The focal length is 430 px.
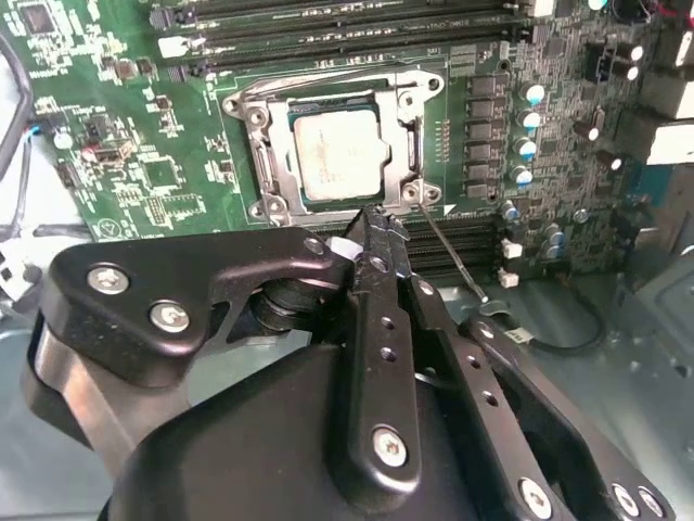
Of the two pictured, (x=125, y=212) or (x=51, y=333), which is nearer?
(x=51, y=333)

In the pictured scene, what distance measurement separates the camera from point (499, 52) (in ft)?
0.62

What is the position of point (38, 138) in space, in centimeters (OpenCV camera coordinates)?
(-16.1, -6.3, 22.3)

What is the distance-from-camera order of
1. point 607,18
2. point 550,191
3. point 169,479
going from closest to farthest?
1. point 169,479
2. point 607,18
3. point 550,191

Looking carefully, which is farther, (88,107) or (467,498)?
(88,107)

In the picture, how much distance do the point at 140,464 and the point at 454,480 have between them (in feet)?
0.16

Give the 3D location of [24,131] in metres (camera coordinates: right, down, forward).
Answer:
(-0.139, -0.055, 0.185)

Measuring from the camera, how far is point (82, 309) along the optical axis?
6.4 centimetres

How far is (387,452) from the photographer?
6.2cm

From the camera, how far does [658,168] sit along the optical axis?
0.21 meters

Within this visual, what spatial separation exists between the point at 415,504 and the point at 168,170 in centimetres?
20.4

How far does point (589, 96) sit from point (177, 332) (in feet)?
0.70

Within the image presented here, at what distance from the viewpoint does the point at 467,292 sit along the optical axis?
260 mm

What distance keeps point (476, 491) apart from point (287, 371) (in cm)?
3.6

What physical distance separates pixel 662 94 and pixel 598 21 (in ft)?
0.14

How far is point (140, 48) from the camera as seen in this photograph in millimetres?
188

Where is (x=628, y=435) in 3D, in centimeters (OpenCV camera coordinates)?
(11.7, 7.3, 17.5)

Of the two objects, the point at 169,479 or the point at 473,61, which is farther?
the point at 473,61

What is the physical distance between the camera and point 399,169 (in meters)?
0.21

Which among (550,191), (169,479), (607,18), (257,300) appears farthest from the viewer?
(550,191)

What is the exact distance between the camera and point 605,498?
7.5 centimetres

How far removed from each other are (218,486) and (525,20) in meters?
0.20

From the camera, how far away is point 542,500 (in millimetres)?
64
